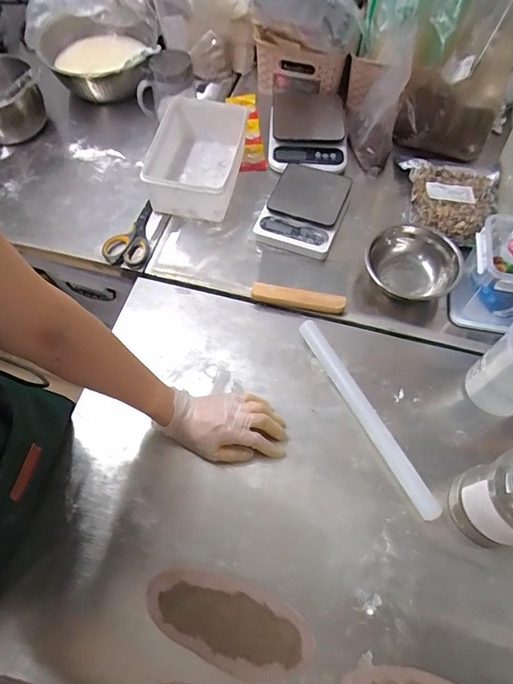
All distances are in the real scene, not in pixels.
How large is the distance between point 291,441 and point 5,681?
44.0cm

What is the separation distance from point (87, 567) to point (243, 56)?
1050 millimetres

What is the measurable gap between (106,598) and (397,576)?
0.358 metres

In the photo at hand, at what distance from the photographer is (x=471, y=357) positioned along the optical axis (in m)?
0.635

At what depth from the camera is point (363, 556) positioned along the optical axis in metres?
0.502

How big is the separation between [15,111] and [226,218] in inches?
18.23

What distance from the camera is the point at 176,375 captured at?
637 millimetres

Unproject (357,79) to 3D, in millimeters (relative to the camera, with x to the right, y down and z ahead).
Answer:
(197, -509, 892)

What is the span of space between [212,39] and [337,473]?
0.898 meters

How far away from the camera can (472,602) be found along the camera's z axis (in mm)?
478

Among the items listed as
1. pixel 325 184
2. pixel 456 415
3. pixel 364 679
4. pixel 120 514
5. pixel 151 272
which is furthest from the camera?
pixel 325 184

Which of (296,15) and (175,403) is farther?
(296,15)

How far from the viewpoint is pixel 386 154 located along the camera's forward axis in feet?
2.794

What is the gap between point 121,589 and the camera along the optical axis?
479 millimetres

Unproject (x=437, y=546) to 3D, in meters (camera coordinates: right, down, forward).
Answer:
(0.231, 0.263, 0.514)

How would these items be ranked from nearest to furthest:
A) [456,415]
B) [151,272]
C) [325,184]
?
[456,415] → [151,272] → [325,184]

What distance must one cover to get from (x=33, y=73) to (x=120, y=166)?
198 mm

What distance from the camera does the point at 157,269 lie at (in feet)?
2.370

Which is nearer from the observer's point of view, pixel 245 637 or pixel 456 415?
pixel 245 637

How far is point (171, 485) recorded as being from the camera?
55.3 centimetres

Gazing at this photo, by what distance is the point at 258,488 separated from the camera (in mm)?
555

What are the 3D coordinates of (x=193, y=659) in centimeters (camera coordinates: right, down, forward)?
(-7.3, 36.7, 44.3)

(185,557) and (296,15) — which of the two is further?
(296,15)
